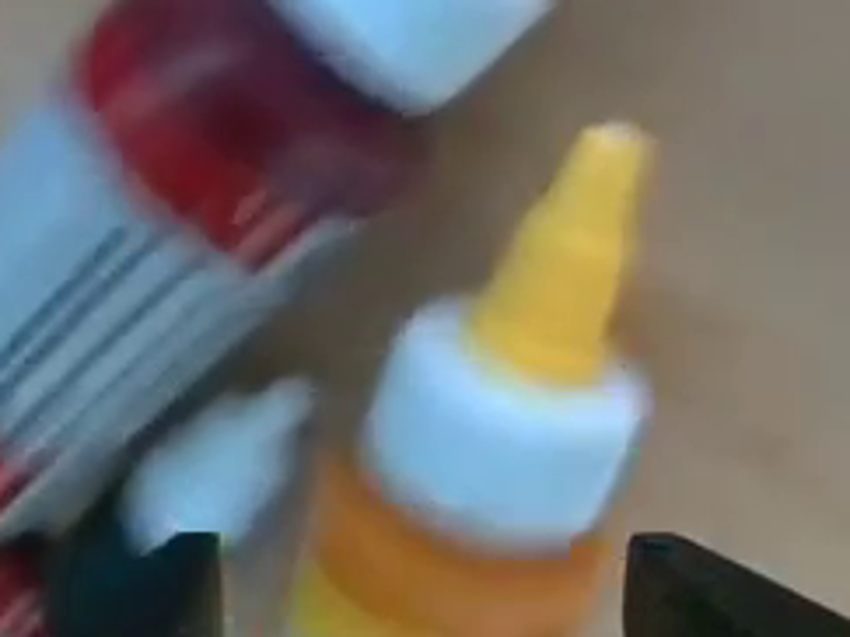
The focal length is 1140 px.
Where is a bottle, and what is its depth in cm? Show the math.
Pixel: (442, 596)
Edge pixels: (315, 525), (591, 603)
Span in pixels = √((591 - 315)² + (603 - 525)²) = 287 px
Physical span ≈ 3.0 cm
Distance from the camera = focal length × physical span / span in pixels = 1140 × 3.0 / 287 = 11.9 cm
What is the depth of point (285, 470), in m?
0.15
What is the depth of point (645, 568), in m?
0.11
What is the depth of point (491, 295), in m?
0.11
